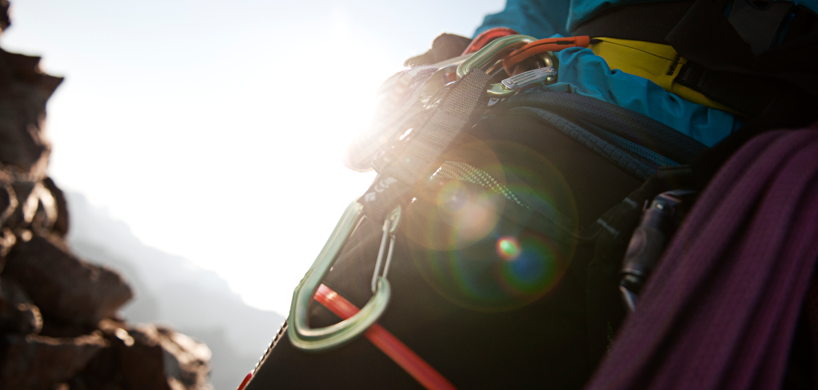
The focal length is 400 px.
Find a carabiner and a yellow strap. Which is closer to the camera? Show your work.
Carabiner: at (315, 280), depth ~ 24.7 cm
Yellow strap: at (650, 65), depth ~ 29.1 cm
Compare the depths: 24.7 < 29.1
Closer to the camera: carabiner
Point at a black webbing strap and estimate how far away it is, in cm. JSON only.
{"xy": [427, 146], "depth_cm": 26.0}
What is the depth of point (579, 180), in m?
0.240
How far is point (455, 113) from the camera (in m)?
0.272
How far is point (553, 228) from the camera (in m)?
0.226
